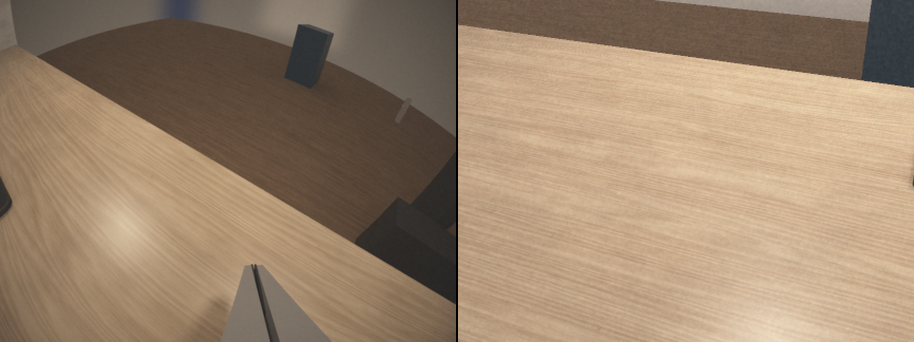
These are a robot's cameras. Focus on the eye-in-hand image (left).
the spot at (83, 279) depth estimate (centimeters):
12.8
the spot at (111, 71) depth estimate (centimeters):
218.5
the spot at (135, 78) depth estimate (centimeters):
207.7
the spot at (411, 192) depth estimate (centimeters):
143.2
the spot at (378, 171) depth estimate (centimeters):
154.0
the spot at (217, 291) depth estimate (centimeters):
14.1
